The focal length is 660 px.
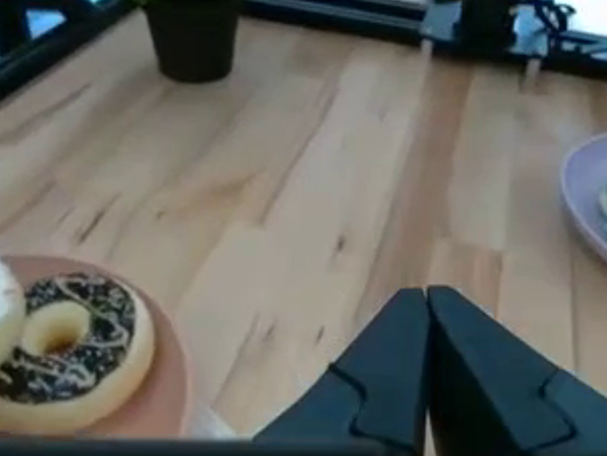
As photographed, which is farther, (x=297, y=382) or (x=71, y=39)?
(x=71, y=39)

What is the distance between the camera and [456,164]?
49.2 centimetres

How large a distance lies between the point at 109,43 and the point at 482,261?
416 millimetres

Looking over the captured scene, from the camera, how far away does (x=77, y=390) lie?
282 millimetres

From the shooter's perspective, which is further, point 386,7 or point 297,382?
point 386,7

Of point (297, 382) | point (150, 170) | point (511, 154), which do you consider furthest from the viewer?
point (511, 154)

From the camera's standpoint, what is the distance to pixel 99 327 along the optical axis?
305mm

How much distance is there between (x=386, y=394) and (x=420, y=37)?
2.057 feet

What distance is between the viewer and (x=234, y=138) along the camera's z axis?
507 mm

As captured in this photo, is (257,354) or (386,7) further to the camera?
(386,7)

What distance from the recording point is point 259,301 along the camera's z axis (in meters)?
0.38

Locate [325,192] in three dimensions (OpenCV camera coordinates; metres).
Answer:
(0.017, -0.025, 0.458)

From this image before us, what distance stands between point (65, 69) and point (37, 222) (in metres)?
0.21

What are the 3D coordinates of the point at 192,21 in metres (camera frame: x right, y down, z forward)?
(-0.085, -0.162, 0.517)

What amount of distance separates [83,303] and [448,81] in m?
0.41

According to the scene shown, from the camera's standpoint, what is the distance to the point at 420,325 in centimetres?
8.7

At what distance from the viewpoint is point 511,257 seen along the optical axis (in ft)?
1.35

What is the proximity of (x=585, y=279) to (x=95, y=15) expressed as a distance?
496 mm

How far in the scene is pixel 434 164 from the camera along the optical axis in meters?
0.49

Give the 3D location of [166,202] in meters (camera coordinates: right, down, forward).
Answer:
(-0.089, -0.017, 0.443)

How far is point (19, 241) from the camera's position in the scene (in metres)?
0.41

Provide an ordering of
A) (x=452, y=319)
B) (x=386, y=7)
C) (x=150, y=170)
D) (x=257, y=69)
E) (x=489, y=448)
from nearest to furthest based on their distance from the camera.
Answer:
(x=489, y=448) → (x=452, y=319) → (x=150, y=170) → (x=257, y=69) → (x=386, y=7)

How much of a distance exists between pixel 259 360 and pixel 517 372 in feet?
0.92
